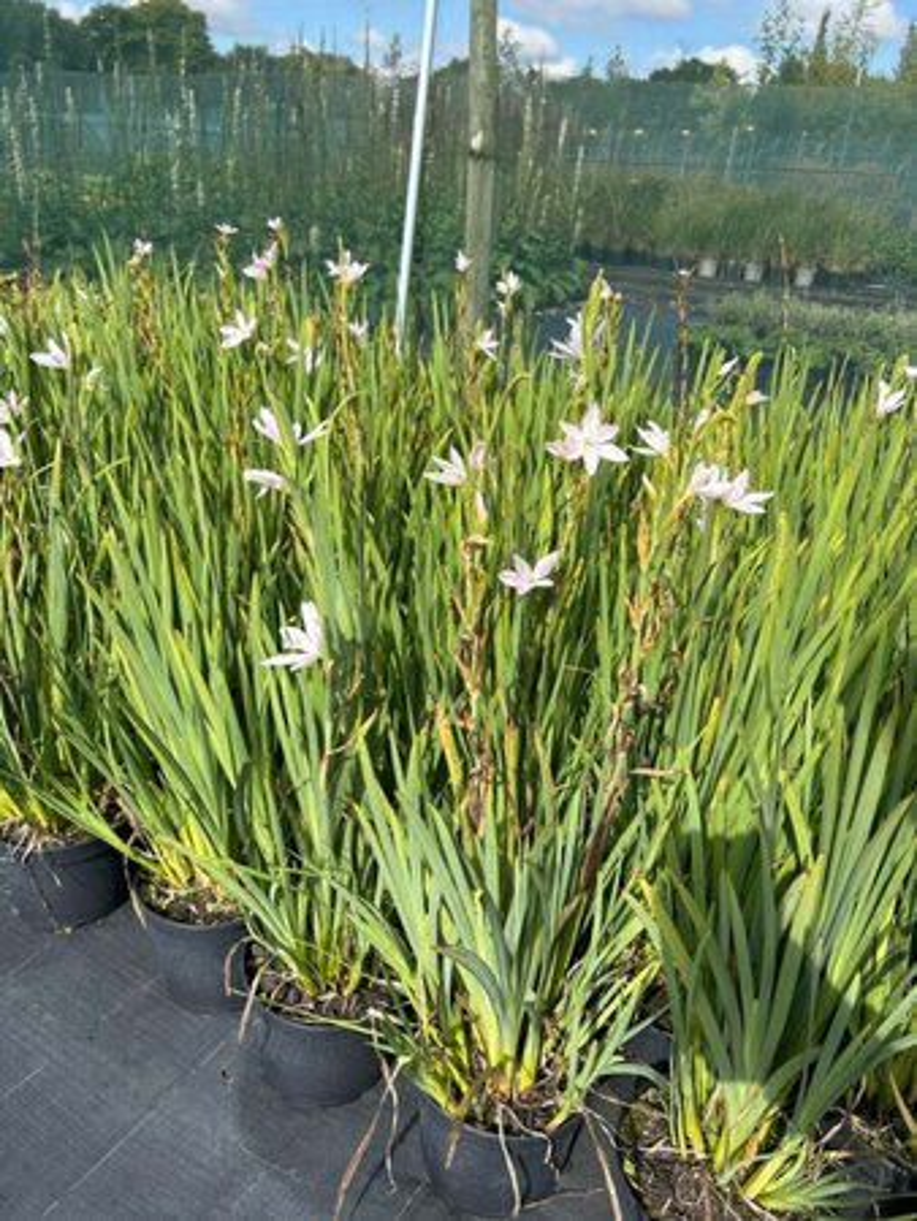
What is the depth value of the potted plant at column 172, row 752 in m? about 1.64m
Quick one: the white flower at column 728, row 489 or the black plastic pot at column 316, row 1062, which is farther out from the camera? the black plastic pot
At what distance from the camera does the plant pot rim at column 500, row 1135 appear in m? about 1.48m
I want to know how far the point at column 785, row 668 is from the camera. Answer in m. about 1.48m
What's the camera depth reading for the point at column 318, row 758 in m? about 1.54m
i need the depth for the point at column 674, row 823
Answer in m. about 1.49m
